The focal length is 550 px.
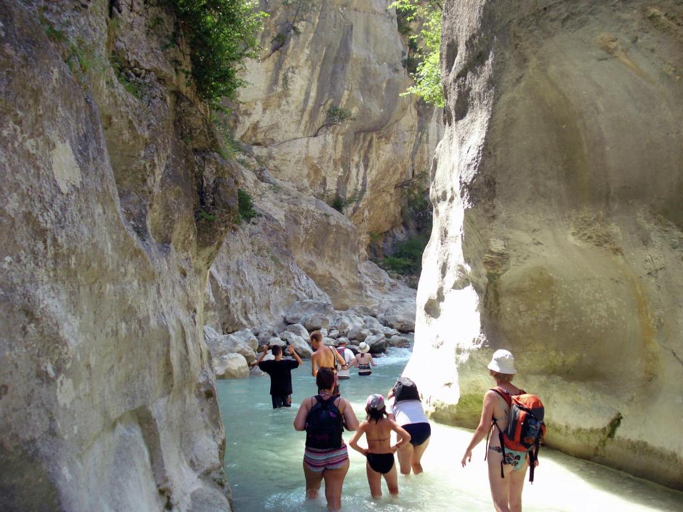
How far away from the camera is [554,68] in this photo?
18.7ft

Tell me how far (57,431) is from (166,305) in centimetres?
194

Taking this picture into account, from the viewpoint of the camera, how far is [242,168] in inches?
999

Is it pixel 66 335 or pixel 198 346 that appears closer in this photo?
pixel 66 335

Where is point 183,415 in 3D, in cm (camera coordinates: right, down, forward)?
(-132, 132, 461)

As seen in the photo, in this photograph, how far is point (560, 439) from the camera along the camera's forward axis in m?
6.44

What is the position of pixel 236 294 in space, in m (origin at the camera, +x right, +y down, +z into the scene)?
(-3.56, 1.30, 18.78)

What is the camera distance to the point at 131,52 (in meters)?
5.40

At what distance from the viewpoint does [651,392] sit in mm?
5574

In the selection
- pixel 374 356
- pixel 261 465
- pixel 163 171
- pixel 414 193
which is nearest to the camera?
pixel 163 171

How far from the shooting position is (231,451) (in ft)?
22.4

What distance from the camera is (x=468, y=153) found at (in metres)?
6.84

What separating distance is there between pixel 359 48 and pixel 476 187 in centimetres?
2519

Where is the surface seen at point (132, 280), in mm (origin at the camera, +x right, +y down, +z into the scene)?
(-1442, 168, 3826)

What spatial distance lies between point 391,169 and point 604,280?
92.2ft

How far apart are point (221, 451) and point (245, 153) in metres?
23.5

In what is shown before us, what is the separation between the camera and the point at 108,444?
320cm

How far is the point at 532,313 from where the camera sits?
6922 mm

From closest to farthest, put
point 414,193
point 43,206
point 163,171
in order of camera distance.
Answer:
point 43,206 → point 163,171 → point 414,193

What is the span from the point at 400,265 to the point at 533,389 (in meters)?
28.2

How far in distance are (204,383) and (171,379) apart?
926 mm

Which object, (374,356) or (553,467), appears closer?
(553,467)

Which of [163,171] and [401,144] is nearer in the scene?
[163,171]
